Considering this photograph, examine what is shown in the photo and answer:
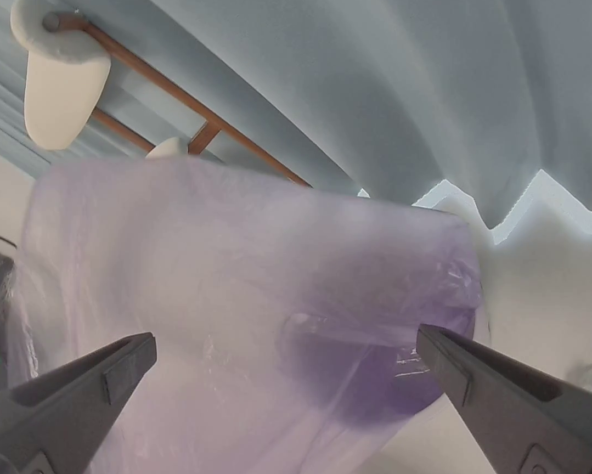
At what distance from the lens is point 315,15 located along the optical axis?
10.81 inches

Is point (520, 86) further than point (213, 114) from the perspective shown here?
No

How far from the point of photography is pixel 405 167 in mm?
473

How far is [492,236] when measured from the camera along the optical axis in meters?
0.433

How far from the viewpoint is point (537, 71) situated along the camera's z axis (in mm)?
225

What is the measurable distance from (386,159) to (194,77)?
33.9 cm

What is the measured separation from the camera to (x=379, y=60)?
12.31 inches

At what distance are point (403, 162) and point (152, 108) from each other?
524 mm

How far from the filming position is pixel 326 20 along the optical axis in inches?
11.05

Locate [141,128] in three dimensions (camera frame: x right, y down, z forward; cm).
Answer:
(-36.5, -24.8, 58.5)

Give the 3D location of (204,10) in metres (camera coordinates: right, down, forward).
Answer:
(-0.101, -0.245, 0.244)

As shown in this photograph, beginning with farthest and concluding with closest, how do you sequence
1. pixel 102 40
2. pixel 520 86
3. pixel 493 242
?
pixel 493 242, pixel 102 40, pixel 520 86

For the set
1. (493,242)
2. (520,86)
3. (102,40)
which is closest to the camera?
(520,86)

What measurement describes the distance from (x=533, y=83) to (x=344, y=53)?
232 mm

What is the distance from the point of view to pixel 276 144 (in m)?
0.492

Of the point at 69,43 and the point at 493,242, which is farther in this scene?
the point at 493,242

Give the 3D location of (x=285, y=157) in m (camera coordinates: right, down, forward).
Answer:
(-0.020, -0.148, 0.517)

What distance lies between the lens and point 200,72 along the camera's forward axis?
1.248ft

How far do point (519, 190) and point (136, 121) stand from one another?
2.491 feet

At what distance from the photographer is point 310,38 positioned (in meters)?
0.293

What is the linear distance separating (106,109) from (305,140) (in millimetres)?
472

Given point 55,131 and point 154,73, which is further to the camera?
point 55,131
